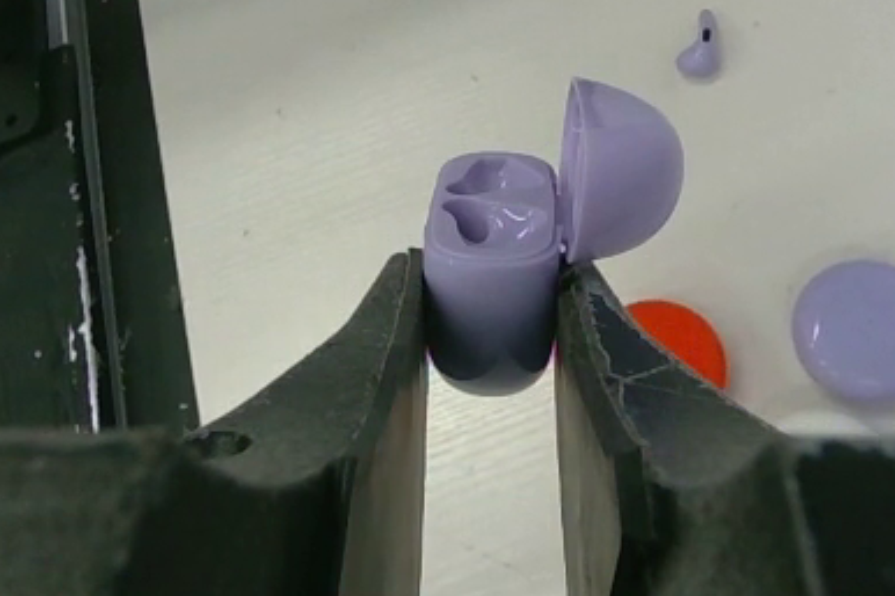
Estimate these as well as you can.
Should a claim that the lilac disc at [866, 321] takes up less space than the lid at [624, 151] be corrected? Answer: yes
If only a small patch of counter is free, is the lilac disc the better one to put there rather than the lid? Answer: no
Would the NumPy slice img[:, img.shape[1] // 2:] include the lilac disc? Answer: yes
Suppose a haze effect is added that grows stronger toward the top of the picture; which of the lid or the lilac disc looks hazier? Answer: the lid
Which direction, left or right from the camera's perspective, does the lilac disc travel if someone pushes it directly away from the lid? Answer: right
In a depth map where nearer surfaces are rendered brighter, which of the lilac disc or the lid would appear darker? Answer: the lilac disc
